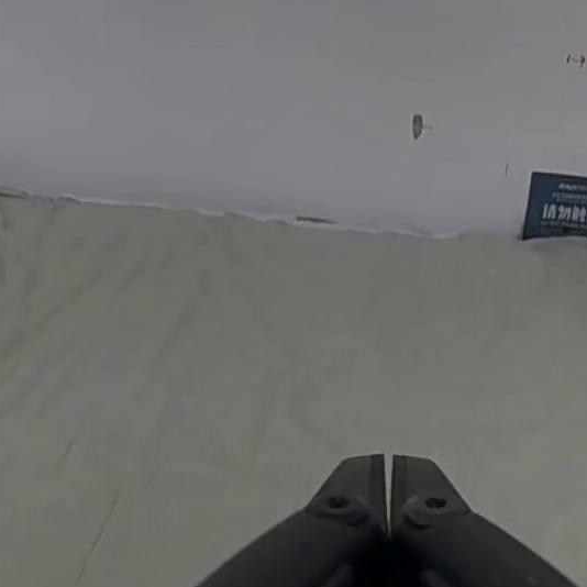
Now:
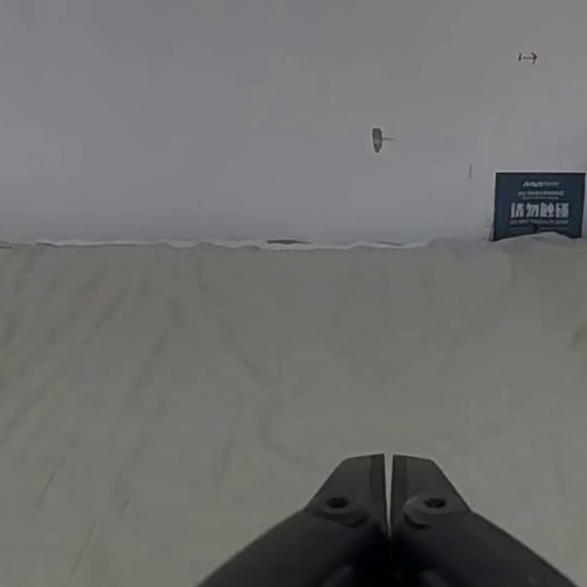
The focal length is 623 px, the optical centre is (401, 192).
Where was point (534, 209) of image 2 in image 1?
[567, 212]
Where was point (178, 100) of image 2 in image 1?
[218, 66]
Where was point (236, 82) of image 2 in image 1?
[280, 54]
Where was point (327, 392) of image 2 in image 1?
[360, 377]
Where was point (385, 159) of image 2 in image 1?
[420, 148]
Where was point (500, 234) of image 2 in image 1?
[530, 233]
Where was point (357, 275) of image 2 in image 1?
[388, 261]
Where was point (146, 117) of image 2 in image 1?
[184, 80]
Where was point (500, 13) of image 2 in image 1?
[552, 13]
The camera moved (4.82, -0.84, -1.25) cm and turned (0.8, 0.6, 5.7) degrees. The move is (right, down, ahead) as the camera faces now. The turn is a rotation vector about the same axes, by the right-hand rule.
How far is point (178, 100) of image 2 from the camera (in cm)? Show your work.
In image 1: (218, 66)
Lens distortion: too large to triangulate
Depth ~ 108.9 cm
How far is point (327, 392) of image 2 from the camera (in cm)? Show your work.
In image 1: (360, 377)
Lens distortion: too large to triangulate
Depth ~ 62.5 cm
